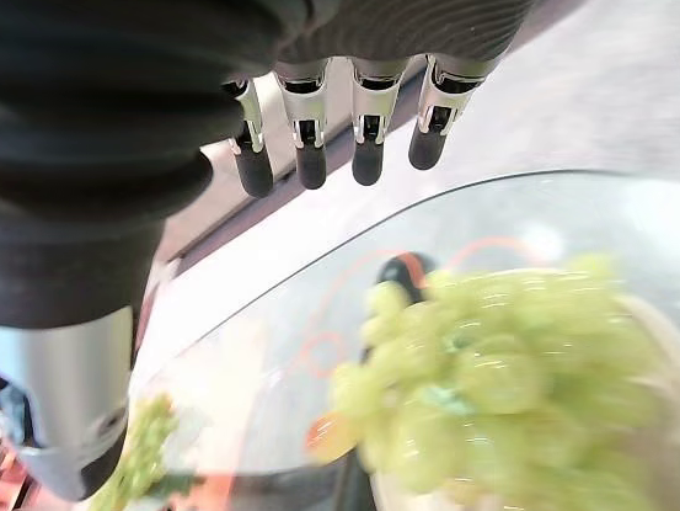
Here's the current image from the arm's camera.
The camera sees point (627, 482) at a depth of ten centimetres.
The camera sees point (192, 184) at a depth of seven centimetres.
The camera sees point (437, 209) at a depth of forty centimetres.
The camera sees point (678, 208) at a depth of twenty-three centimetres.
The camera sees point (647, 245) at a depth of twenty-four centimetres.
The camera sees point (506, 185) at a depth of thirty-four centimetres.
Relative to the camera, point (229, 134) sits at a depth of seven centimetres.
